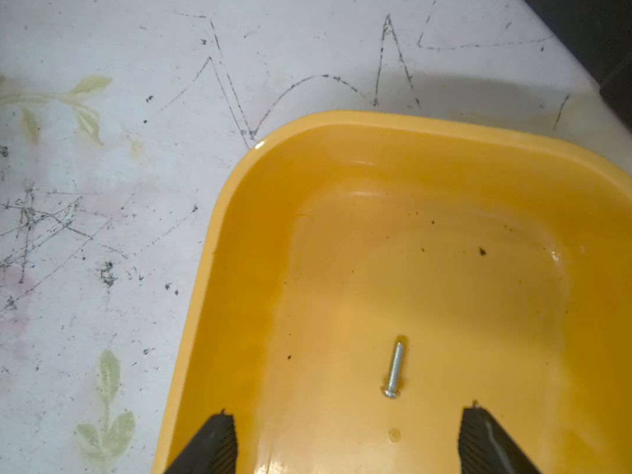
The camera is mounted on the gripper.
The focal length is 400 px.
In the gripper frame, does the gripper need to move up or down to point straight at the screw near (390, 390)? down
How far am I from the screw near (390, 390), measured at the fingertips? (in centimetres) 9.9
